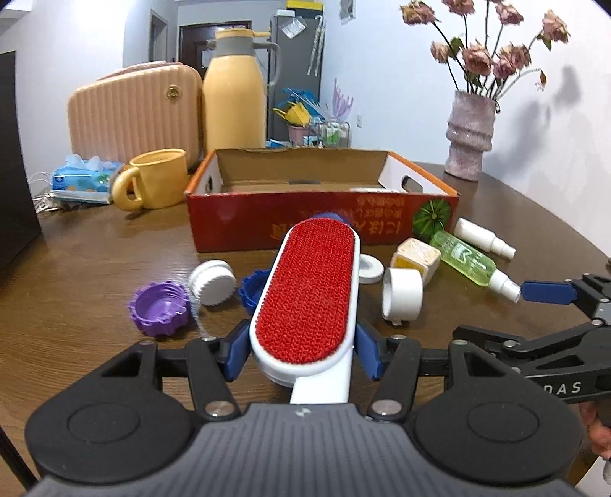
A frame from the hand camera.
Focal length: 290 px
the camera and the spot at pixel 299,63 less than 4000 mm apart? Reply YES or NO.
YES
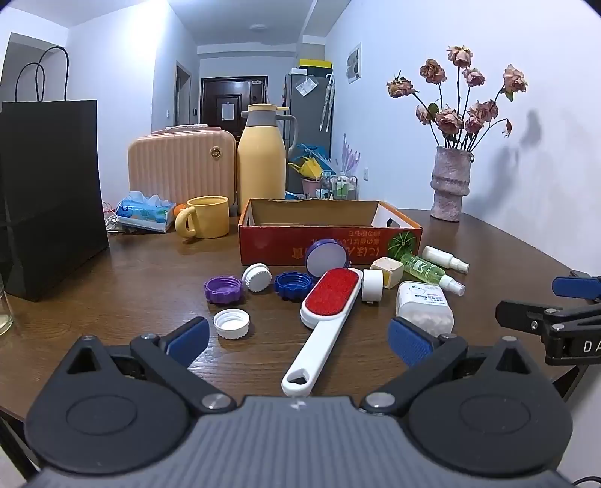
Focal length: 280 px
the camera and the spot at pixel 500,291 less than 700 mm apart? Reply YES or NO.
YES
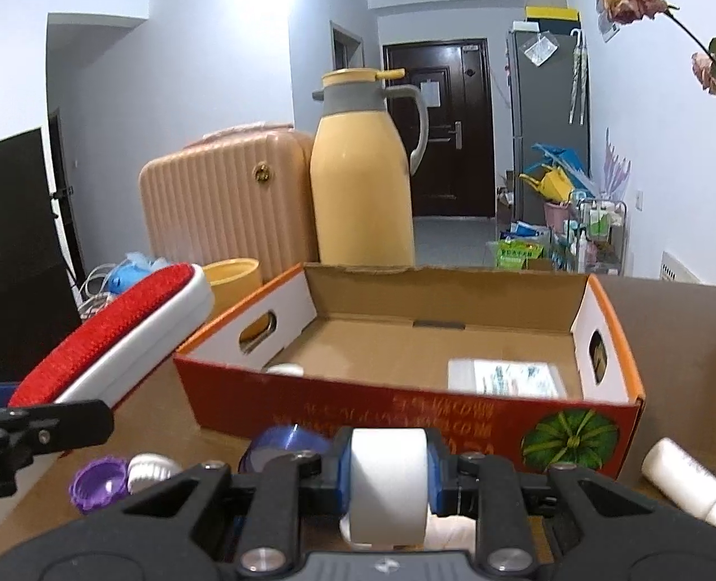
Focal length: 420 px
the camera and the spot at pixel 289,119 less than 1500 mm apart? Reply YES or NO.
NO
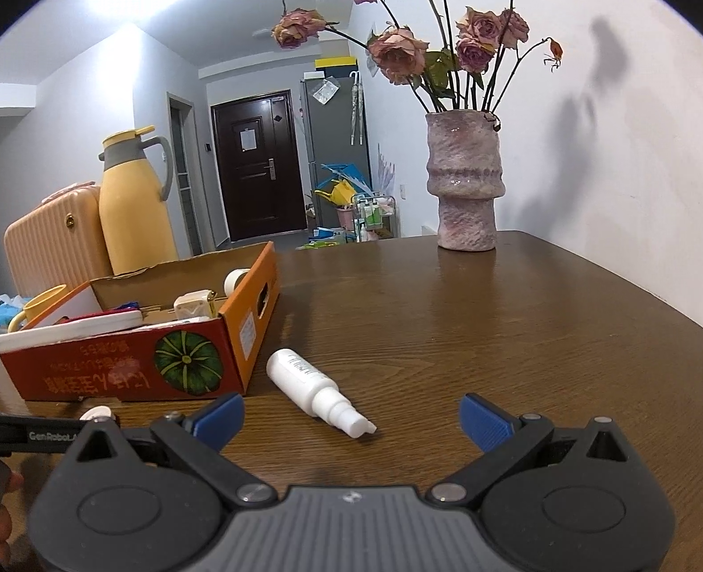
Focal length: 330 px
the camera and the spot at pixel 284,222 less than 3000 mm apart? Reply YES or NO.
NO
